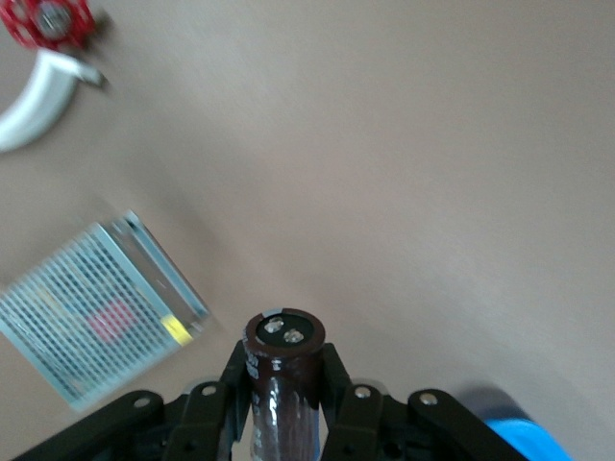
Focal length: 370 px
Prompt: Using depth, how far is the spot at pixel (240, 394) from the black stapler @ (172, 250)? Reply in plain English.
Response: The camera can't see the black stapler from here.

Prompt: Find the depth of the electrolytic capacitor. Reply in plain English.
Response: The distance from the camera to the electrolytic capacitor is 5.1 inches.

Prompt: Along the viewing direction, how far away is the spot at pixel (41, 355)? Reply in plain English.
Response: Judging by eye, the spot at pixel (41, 355) is 10.7 inches from the camera.

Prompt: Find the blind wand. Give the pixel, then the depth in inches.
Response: I can't tell, because I don't see any blind wand.

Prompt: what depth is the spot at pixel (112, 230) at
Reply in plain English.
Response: The z-distance from the camera to the spot at pixel (112, 230) is 10.0 inches.

